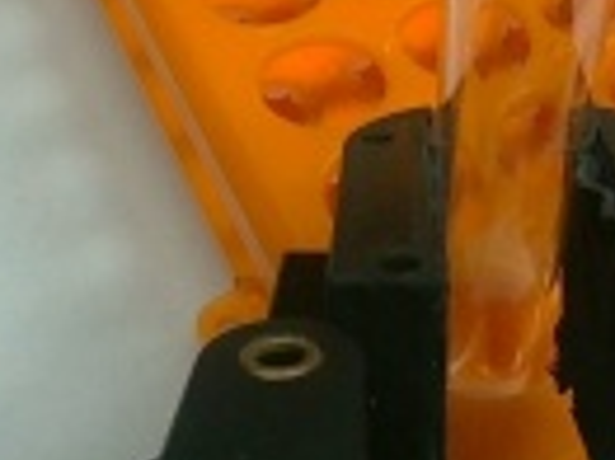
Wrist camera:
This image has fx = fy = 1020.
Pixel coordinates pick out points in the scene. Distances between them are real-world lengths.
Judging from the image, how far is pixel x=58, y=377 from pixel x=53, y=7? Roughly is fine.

A string stretched from pixel x=58, y=377 to pixel x=53, y=7 would measure 9 cm.

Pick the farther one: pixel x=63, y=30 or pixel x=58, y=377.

Given pixel x=63, y=30 and pixel x=58, y=377, the farther one from the lens is pixel x=63, y=30.

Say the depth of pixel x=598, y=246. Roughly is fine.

Measured from the camera, pixel x=598, y=246 is 8 cm away.

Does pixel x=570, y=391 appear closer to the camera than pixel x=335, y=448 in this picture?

No.

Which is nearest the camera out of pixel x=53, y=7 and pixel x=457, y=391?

Comparing pixel x=53, y=7 and pixel x=457, y=391, the smaller distance from the camera belongs to pixel x=457, y=391.

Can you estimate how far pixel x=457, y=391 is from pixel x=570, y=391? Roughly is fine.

From pixel x=570, y=391 to pixel x=457, y=391 it is 1 cm.

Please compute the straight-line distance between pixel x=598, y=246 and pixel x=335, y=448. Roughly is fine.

Between pixel x=598, y=246 and pixel x=335, y=448, the distance is 3 cm.

